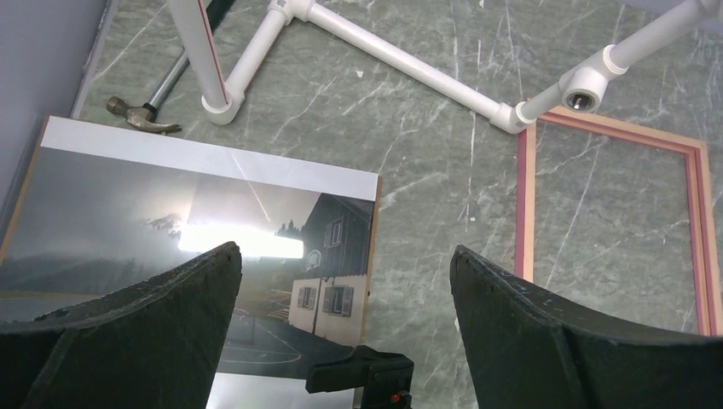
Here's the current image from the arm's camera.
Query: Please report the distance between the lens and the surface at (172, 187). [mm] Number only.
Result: 436
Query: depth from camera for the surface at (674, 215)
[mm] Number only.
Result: 588
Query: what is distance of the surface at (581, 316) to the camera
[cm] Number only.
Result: 7.9
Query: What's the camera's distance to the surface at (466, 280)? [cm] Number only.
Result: 12.6
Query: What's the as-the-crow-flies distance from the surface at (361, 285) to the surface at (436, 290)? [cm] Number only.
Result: 10.3
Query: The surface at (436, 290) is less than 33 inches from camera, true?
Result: yes
